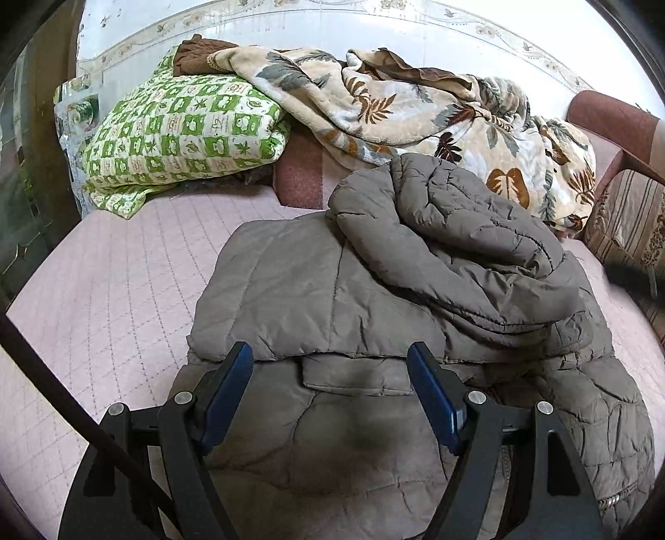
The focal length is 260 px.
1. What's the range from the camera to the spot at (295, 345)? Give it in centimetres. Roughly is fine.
about 15 centimeters
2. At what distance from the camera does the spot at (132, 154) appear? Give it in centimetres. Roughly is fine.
about 33 centimeters
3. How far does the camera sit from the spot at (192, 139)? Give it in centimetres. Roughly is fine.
about 33 centimeters
